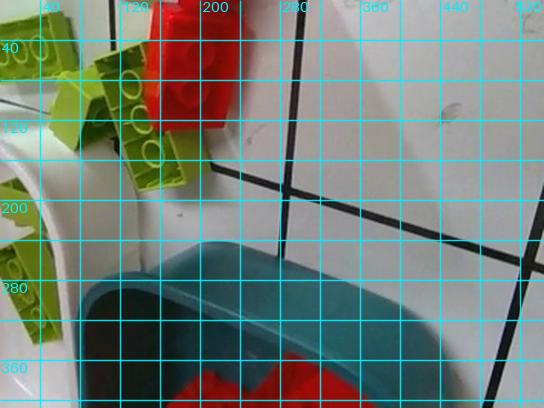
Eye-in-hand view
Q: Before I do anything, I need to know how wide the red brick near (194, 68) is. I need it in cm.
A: 3.8 cm
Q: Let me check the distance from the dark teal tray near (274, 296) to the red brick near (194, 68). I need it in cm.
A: 9.4 cm
